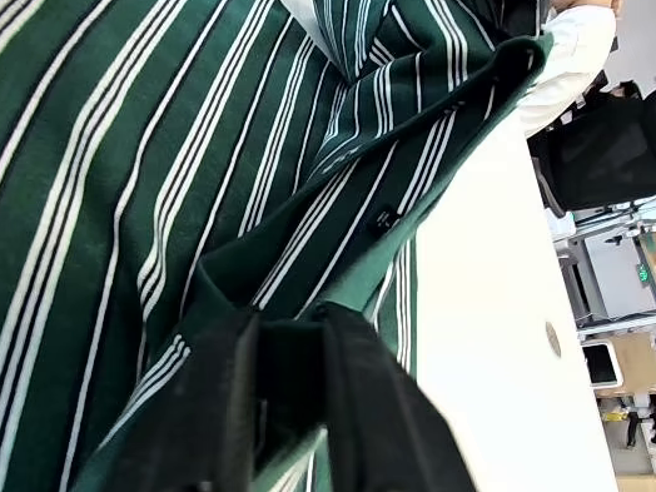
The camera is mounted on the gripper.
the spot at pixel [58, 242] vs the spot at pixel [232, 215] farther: spot at pixel [232, 215]
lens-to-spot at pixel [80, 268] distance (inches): 4.7
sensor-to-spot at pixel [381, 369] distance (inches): 2.7
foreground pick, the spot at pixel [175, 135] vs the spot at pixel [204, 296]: spot at pixel [204, 296]
